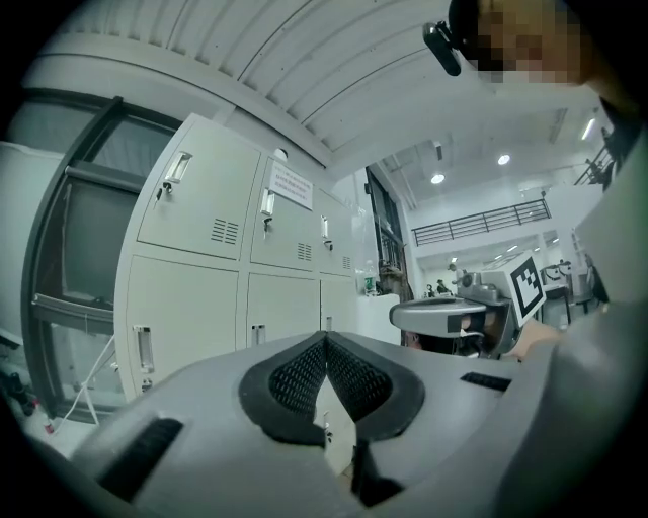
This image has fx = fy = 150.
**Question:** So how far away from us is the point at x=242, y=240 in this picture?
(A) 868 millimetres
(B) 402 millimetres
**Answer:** B

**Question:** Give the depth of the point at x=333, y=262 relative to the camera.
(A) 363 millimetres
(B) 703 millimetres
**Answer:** B

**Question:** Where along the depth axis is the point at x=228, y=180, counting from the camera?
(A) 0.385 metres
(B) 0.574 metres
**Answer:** A

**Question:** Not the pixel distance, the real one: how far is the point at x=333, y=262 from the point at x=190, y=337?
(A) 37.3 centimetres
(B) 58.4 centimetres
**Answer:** B

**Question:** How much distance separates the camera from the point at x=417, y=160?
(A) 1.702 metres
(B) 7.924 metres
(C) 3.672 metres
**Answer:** C

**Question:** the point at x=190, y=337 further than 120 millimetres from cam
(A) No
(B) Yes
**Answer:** B

